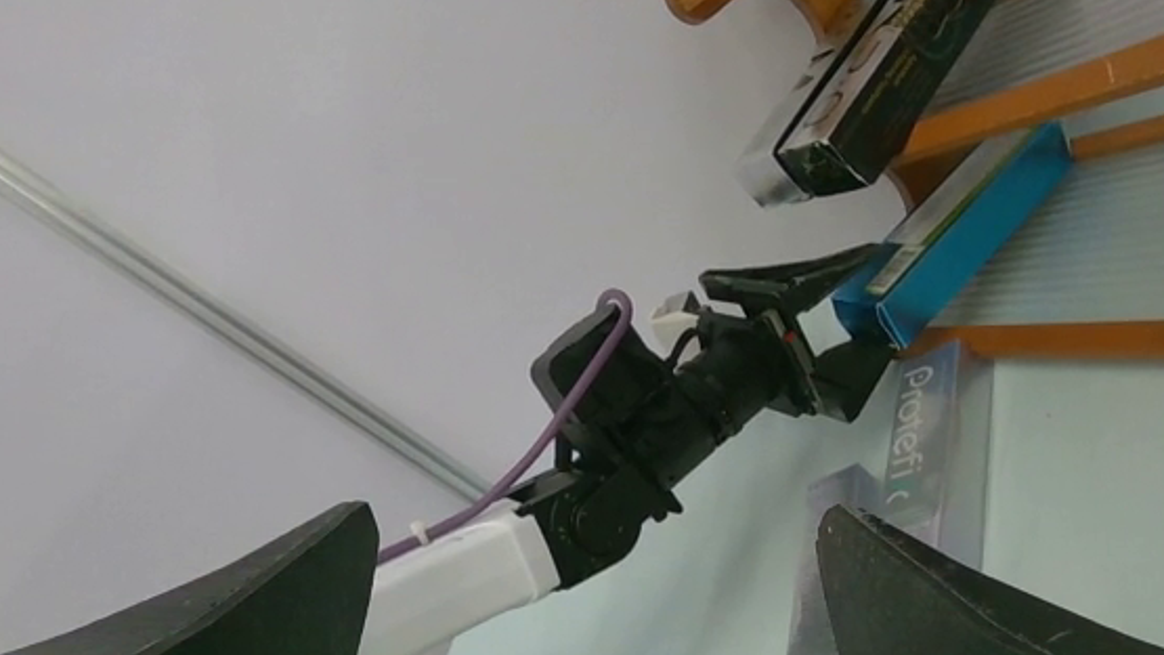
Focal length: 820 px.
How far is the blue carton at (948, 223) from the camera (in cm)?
60.5
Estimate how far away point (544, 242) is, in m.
0.84
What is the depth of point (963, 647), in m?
0.09
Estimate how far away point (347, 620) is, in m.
0.14
